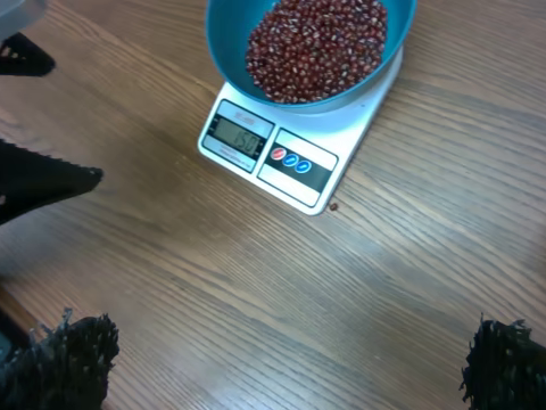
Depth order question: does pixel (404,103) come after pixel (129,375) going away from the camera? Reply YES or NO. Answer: NO
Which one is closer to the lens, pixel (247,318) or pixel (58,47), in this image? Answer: Pixel (247,318)
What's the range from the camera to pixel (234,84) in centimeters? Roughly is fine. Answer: 30 centimetres
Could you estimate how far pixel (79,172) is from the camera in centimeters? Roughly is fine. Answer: 22 centimetres
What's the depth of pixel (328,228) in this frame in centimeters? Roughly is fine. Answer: 36 centimetres
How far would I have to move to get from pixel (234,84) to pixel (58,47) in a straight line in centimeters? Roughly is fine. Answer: 35 centimetres
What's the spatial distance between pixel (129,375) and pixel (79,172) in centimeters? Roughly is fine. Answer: 29 centimetres
